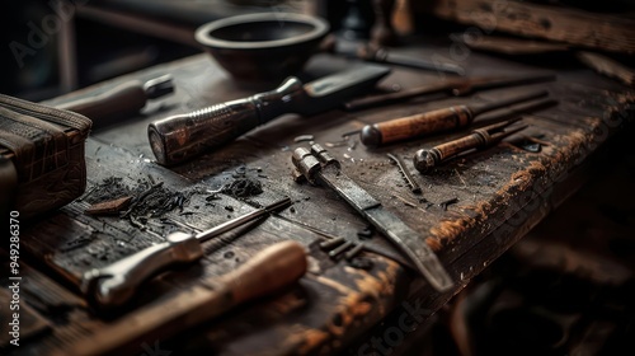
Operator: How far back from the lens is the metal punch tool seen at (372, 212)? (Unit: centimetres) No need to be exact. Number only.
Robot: 75
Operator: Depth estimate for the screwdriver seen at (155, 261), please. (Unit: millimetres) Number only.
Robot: 681
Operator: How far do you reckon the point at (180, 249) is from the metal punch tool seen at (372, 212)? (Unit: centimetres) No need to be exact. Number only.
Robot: 17
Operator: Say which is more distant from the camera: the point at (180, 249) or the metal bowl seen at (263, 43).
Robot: metal bowl seen at (263, 43)
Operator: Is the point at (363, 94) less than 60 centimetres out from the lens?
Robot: No.
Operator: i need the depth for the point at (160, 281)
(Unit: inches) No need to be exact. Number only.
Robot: 27
